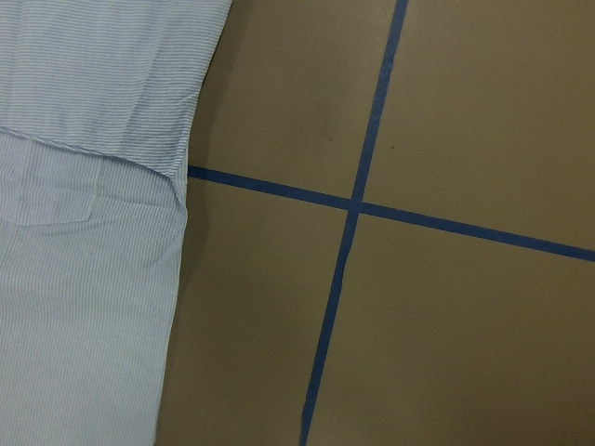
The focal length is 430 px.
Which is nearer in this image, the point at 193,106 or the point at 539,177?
the point at 193,106

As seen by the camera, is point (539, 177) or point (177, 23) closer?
point (177, 23)

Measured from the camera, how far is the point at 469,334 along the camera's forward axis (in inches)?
15.33

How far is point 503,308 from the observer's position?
390 mm

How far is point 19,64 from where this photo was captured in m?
0.353

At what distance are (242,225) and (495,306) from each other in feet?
0.787

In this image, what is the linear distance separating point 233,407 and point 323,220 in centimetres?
18.4

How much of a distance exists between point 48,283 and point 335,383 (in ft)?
0.858

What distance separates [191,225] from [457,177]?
23.8 cm

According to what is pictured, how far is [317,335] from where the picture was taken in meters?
0.382

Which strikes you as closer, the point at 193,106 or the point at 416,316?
the point at 193,106

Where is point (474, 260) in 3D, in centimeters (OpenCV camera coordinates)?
(15.8, 3.5, 38.6)

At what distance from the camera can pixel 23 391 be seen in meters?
0.369

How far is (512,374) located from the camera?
0.393 meters

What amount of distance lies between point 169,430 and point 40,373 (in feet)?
0.398

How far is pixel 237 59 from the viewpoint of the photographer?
0.367 meters

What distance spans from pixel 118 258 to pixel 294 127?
0.187m

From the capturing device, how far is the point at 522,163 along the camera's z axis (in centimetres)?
38.4

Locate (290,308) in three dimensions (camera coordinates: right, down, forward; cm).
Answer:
(-0.7, 7.6, 38.0)

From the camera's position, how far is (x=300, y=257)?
378 millimetres

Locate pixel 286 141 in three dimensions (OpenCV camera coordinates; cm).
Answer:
(-1.0, -6.9, 37.3)
